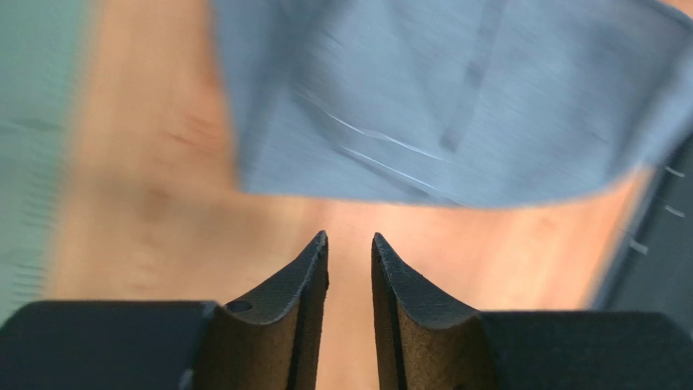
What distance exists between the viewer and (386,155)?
24.5cm

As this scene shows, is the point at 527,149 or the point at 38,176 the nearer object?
the point at 38,176

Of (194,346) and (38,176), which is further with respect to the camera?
(38,176)

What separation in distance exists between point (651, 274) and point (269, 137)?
0.361m

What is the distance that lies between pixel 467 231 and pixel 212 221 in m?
0.193

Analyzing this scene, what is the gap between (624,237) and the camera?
0.310 meters

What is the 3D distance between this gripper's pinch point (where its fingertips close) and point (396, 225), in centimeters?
12.6

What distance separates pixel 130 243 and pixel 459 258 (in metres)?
0.239

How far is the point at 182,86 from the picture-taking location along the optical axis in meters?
0.208

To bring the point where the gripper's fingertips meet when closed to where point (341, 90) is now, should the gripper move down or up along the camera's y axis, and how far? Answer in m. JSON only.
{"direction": "up", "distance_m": 0.090}

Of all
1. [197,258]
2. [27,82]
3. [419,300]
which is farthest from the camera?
[197,258]

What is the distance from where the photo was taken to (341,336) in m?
0.278

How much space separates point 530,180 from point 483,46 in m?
0.111

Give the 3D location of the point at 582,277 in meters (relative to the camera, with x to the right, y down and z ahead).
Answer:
(0.208, 0.071, 0.313)

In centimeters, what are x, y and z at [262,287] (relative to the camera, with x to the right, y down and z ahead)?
(-2.3, 2.3, 8.9)

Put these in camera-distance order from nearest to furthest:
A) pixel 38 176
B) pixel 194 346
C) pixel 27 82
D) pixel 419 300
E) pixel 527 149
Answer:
pixel 194 346, pixel 419 300, pixel 27 82, pixel 38 176, pixel 527 149

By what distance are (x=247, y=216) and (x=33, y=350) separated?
0.214 meters

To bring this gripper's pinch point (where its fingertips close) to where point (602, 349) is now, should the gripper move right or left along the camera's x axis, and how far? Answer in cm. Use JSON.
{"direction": "right", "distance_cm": 2.3}

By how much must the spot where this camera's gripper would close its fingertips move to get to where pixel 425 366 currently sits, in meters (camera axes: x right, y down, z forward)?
(0.012, 0.006, -0.096)

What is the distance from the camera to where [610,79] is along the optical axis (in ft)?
0.826

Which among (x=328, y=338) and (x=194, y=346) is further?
(x=328, y=338)

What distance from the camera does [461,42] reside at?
22.8cm

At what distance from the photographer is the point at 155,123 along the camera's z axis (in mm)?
209

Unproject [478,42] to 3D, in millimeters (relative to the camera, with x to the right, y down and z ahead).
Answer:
(84, -103, 231)

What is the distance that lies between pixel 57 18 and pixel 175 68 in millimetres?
55

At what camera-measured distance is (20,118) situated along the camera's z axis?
16.5 centimetres

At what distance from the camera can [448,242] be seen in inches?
11.13
